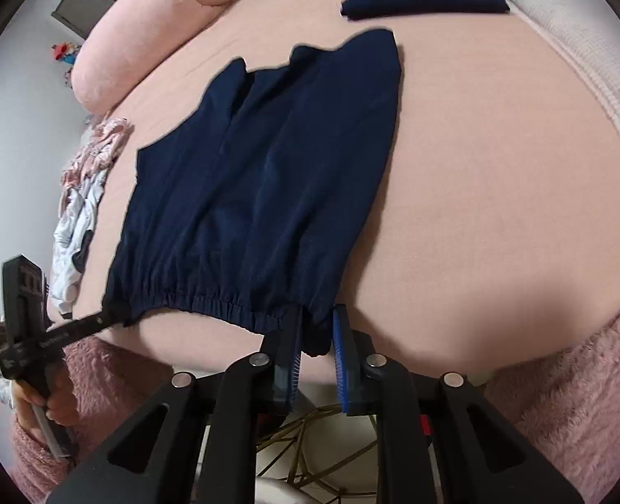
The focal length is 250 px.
**Question:** For this image, determine the depth of the point at (239, 148). Use m.
**Answer:** 0.219 m.

**Question:** Please tell me the depth of the point at (289, 182) as seen from the camera. Use m.
**Answer:** 0.181 m.

**Question:** How far do you reckon the point at (363, 167) is from the point at (408, 198), in m?
**Answer:** 0.038 m.

**Question:** Tell me the distance between the camera and the point at (276, 159). Use m.
**Answer:** 0.190 m.

